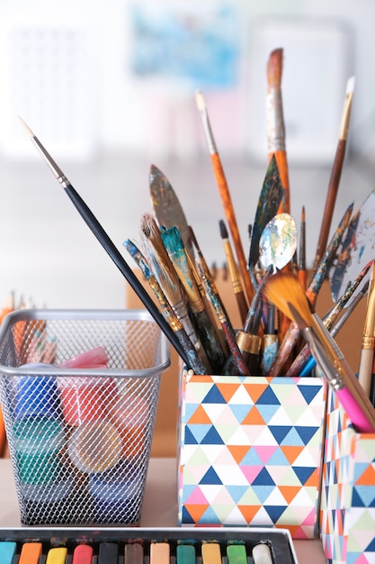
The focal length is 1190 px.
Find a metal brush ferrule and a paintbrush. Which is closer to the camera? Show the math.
Metal brush ferrule: pixel (275, 121), depth ≈ 79.2 cm
Paintbrush: pixel (108, 246), depth ≈ 68.1 cm
Depths: 68.1 < 79.2
Closer: paintbrush
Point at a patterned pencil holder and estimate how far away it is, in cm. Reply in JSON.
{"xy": [250, 451], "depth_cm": 69.9}
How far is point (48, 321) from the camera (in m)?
0.781
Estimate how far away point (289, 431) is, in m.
0.697
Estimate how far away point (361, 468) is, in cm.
63.2
